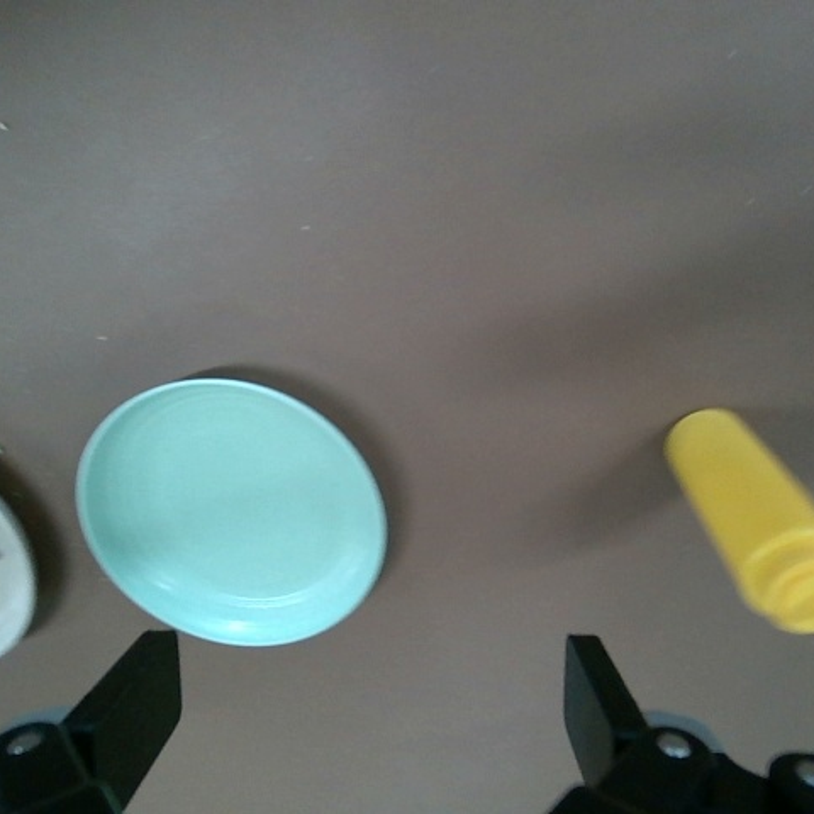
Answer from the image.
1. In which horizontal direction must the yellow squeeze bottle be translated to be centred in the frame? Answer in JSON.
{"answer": "left"}
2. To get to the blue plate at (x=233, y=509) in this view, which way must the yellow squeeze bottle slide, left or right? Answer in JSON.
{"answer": "left"}
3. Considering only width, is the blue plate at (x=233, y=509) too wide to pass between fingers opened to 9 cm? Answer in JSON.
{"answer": true}
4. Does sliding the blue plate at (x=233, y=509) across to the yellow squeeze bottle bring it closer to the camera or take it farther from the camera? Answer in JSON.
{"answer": "closer"}
